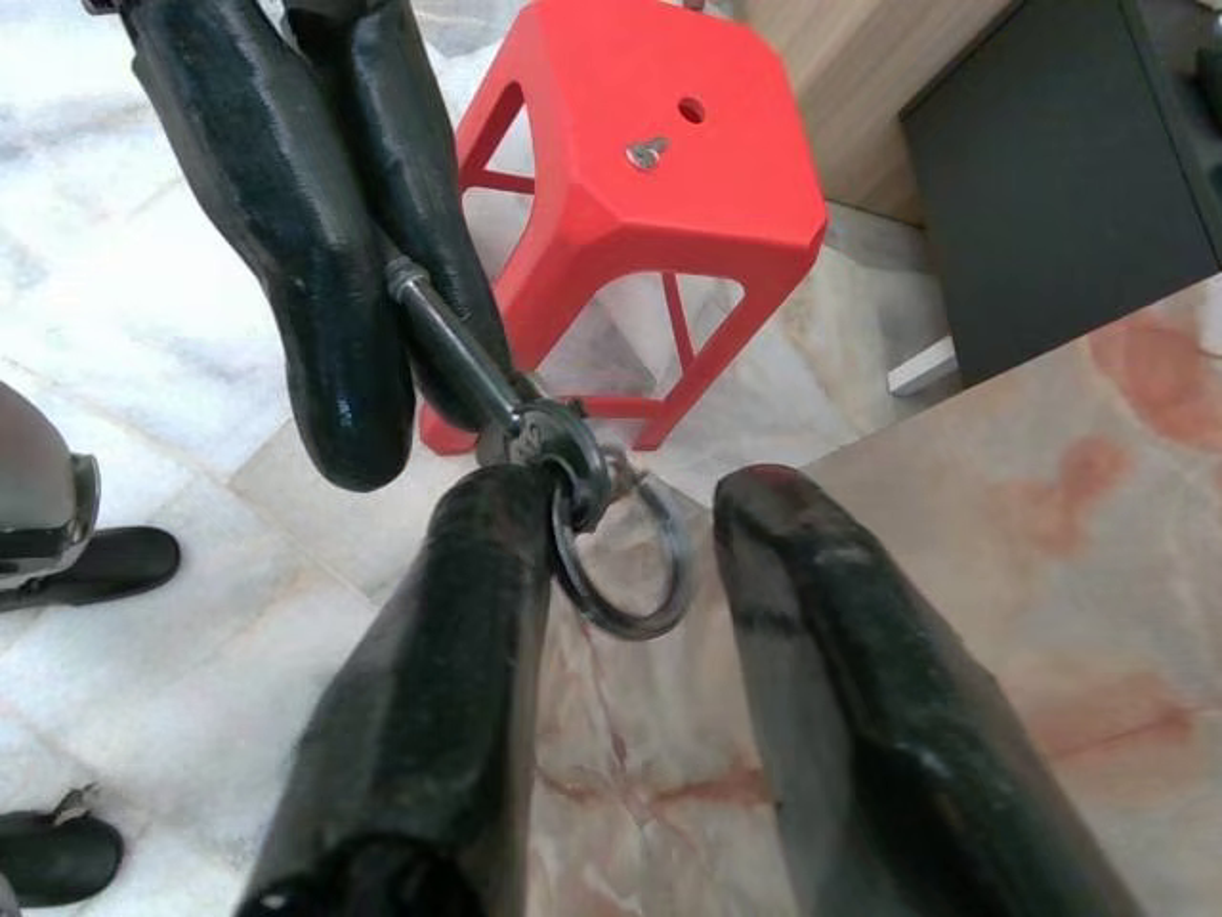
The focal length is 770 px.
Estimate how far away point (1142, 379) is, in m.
0.215
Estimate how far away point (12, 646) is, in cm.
65.9
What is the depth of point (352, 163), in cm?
11.1
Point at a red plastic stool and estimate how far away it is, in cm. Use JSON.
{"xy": [673, 157], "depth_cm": 62.5}
